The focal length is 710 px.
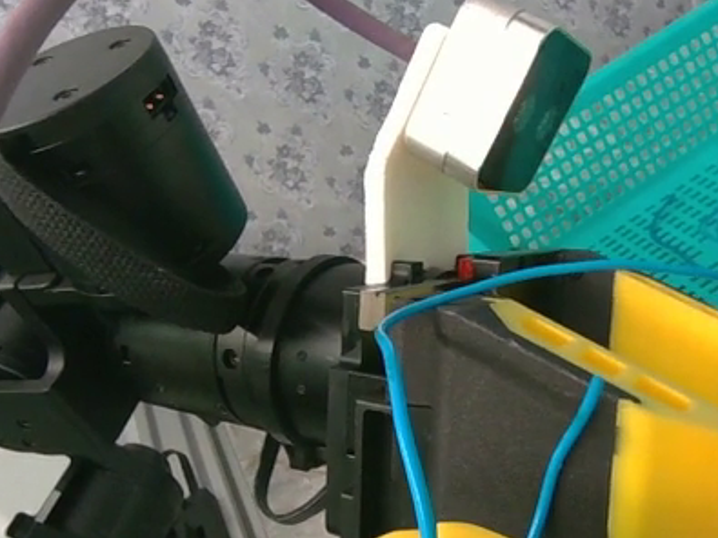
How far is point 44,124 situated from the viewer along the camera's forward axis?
168 millimetres

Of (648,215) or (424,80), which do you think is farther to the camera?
(648,215)

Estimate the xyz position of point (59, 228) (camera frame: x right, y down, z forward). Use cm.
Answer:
(-7.3, -1.0, 18.2)

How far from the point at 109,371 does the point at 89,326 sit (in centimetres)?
1.8

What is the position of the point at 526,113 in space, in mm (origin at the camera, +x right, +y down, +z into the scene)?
(39, -36, 163)

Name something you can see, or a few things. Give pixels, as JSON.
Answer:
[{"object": "thin blue cable", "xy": [406, 440]}]

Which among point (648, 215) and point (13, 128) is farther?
point (648, 215)

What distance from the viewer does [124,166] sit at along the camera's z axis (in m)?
0.179

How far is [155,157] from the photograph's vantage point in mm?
183

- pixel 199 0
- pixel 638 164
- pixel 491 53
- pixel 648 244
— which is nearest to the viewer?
pixel 491 53

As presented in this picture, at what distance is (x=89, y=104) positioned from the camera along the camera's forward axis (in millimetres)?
170

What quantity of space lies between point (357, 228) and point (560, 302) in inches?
21.40

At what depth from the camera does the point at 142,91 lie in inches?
7.05

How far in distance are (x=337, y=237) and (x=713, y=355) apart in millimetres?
568

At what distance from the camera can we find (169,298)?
19.3 centimetres

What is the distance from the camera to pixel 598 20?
0.773 metres

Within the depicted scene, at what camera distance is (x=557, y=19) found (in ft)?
2.468

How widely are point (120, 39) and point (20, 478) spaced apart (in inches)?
10.25
